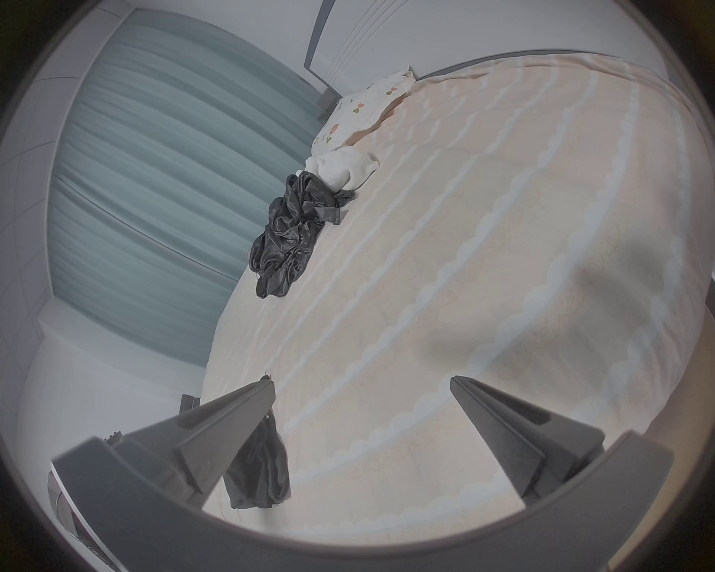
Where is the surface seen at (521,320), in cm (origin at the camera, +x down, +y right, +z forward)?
(2.3, 11.3, 10.7)

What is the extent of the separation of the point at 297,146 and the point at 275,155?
0.179 metres

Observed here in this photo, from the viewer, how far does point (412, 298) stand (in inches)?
7.29

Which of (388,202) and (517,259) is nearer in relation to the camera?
(517,259)

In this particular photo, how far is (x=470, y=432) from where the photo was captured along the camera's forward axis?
100 millimetres

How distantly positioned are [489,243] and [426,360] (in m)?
0.113

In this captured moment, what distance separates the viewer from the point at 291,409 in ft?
0.831

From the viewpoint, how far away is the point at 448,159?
0.221 metres

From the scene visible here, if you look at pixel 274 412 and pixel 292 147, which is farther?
pixel 292 147

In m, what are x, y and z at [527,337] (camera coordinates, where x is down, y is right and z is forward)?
(0.033, 0.113, 0.100)

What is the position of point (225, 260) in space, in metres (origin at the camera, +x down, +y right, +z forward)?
(-0.236, -1.184, 1.523)

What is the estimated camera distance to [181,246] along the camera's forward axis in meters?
1.292

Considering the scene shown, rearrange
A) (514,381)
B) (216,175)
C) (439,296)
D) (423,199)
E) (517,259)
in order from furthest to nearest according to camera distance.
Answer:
(216,175), (423,199), (439,296), (517,259), (514,381)

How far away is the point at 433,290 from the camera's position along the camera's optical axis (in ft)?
0.561

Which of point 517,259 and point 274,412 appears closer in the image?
point 517,259

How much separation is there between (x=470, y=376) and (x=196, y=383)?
10.195 feet

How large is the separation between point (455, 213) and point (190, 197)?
1.794 metres

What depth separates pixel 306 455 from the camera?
0.191 meters

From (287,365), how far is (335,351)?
0.431ft

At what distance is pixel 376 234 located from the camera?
274mm

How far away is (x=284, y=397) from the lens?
0.916ft

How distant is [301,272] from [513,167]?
0.402m

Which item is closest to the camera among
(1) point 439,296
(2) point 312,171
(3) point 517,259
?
(3) point 517,259
